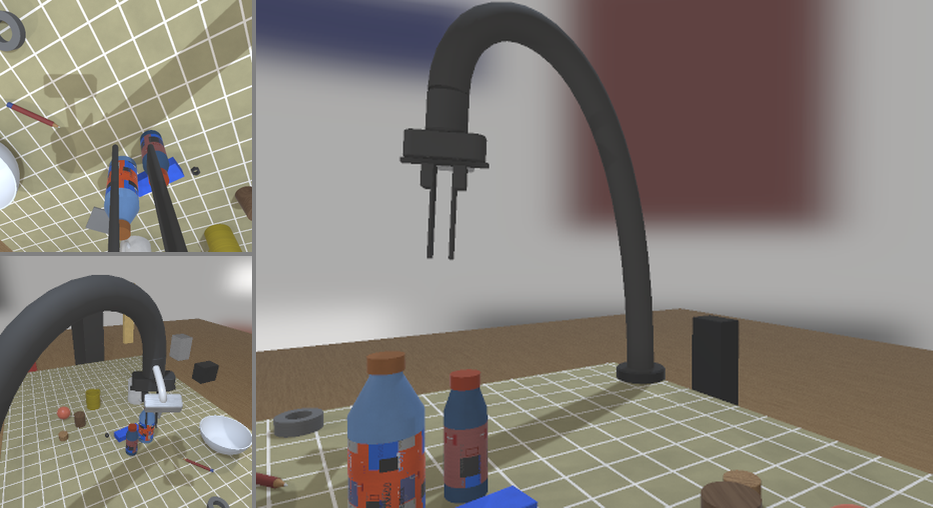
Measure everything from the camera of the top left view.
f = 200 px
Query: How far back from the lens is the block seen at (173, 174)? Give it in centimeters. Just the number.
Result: 41.8
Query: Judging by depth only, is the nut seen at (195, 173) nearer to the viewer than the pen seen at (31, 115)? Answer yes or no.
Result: no
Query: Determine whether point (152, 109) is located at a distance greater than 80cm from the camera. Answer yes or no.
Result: no
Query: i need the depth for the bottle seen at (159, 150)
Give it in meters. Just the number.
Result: 0.339
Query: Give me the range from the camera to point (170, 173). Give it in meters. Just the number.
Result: 0.416
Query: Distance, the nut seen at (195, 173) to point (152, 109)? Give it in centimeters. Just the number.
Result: 17.5
